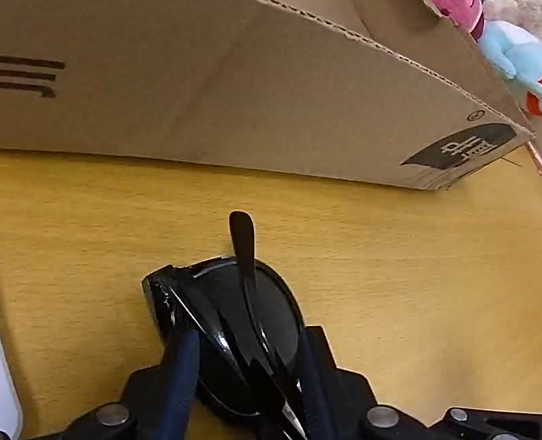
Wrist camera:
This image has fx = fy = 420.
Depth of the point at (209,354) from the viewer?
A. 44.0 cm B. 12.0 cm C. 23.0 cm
B. 12.0 cm
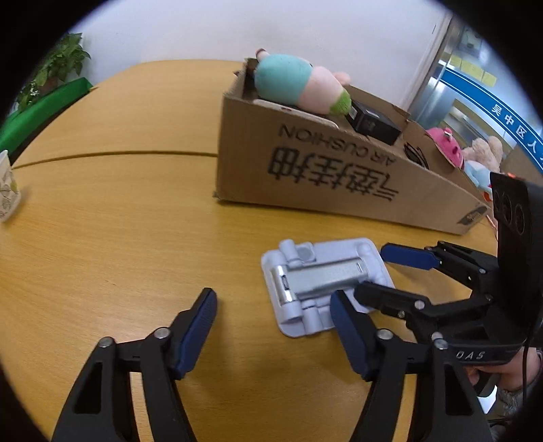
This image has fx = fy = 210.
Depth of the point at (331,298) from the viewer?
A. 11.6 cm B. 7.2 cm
A. 11.6 cm
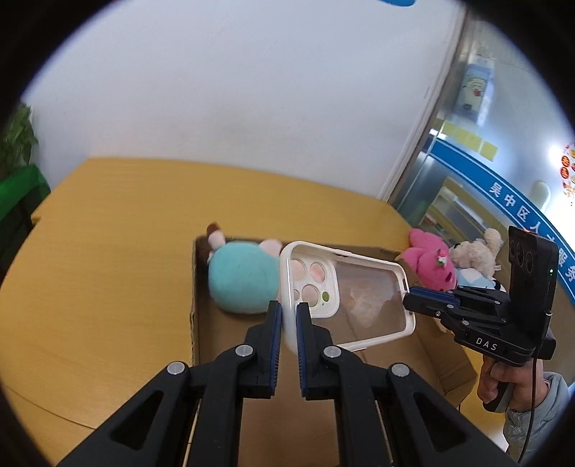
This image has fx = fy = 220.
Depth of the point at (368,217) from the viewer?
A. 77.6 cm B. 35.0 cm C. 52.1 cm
A. 77.6 cm
